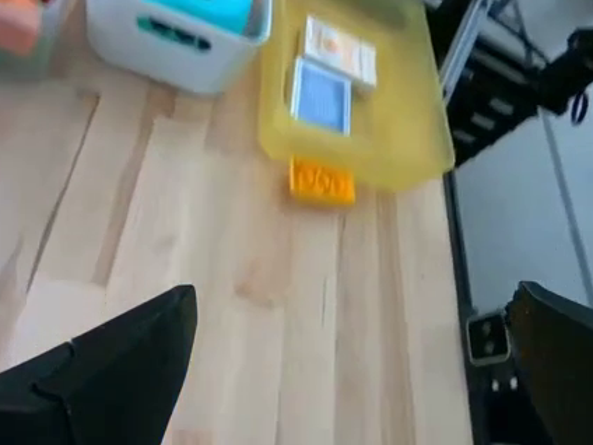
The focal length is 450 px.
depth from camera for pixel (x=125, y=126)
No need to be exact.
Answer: It's about 36 cm away.
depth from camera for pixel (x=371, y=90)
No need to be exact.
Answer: It's about 51 cm away.
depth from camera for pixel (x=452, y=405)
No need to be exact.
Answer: It's about 39 cm away.
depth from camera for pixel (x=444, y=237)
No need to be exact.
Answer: It's about 48 cm away.
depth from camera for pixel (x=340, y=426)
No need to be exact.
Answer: It's about 34 cm away.
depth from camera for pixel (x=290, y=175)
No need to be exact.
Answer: It's about 40 cm away.
